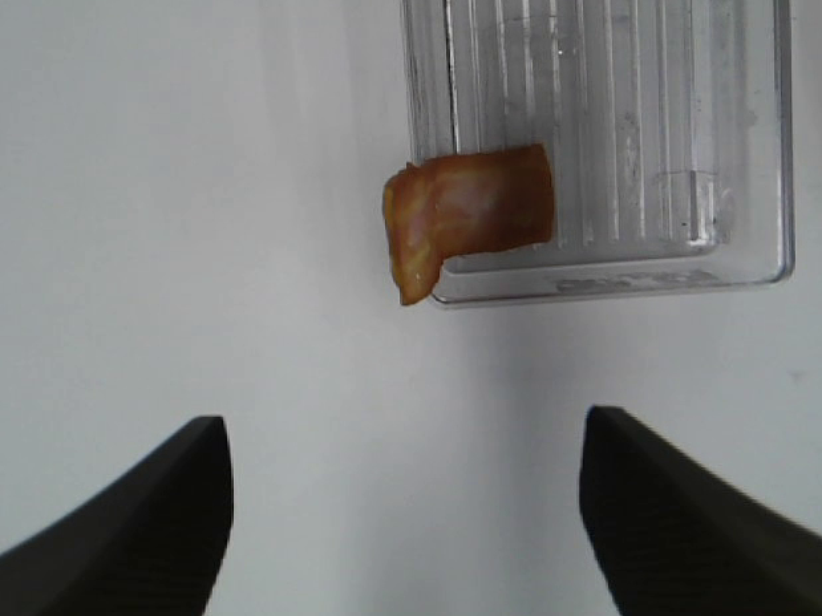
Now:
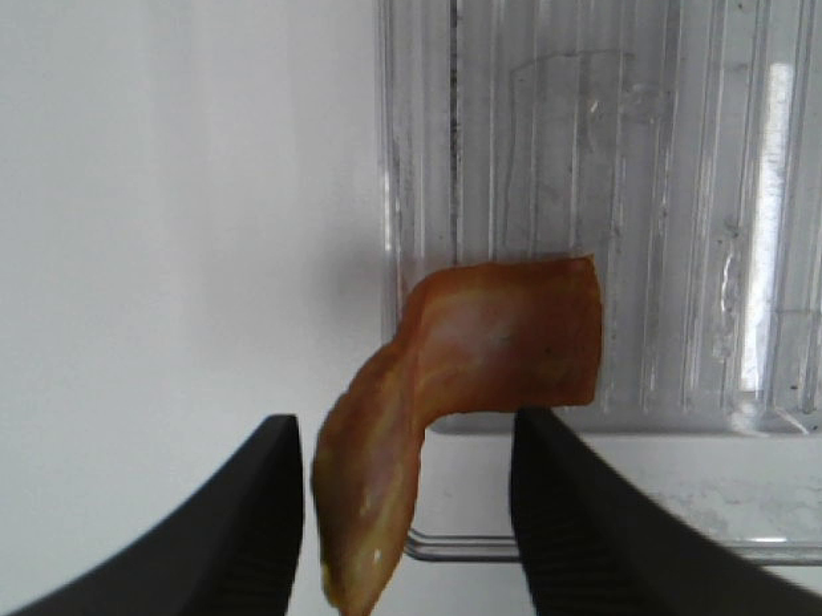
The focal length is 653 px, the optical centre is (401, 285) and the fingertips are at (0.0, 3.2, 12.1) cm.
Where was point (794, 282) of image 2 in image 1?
[675, 152]
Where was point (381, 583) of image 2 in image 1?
[422, 295]
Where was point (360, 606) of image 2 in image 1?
[411, 294]
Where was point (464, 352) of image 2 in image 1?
[465, 213]
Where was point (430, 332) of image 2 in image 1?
[442, 194]
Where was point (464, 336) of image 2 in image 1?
[465, 203]
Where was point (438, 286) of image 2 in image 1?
[445, 165]
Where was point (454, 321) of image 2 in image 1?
[458, 192]
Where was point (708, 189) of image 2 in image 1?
[610, 96]
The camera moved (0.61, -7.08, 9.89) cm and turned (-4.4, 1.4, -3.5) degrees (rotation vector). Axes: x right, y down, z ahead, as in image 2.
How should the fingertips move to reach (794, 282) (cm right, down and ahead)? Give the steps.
Same point in image 1: (675, 152)
Lens distortion: small
Without the rotation = (675, 152) rotated by (4.4, -1.4, 3.5) degrees = (670, 117)
Disparity in y = 117 - 282 = -165 px
Pixels from centre = 117 - 285 = -168 px
Depth = (focal length · move down - pixels from centre · move ahead) / disparity = (653 · (-7.08) - (-168) · 9.89) / (-165) = (-4623.24 - (-1661.52)) / (-165) = -2961.72 / (-165) = 17.9 cm
Right of the camera ≈ 10.6 cm
Down from the camera ≈ -0.1 cm
Offset = (right, down, depth) - fingertips = (10.6, -0.1, 17.9) - (0.0, 3.2, 12.1) = (10.6, -3.3, 5.8) cm
Would the fingertips close on that exact spot? no
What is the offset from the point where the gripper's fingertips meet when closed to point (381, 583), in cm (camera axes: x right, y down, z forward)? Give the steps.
Same point in image 1: (422, 295)
Lens distortion: small
Without the rotation = (422, 295) rotated by (4.4, -1.4, 3.5) degrees = (407, 246)
Disparity in y = 246 - 583 = -337 px
Pixels from centre = 246 - 285 = -39 px
Depth = (focal length · move down - pixels from centre · move ahead) / disparity = (653 · (-7.08) - (-39) · 9.89) / (-337) = (-4623.24 - (-385.71)) / (-337) = -4237.53 / (-337) = 12.6 cm
Right of the camera = (x - centre x) · depth / focal length = (381 - 401) · 12.6 / 653 = -0.4 cm
Down from the camera = (y - centre y) · depth / focal length = (583 - 285) · 12.6 / 653 = 5.8 cm
Offset = (right, down, depth) - fingertips = (-0.4, 5.8, 12.6) - (0.0, 3.2, 12.1) = (-0.4, 2.6, 0.5) cm
Would the fingertips close on that exact spot? no
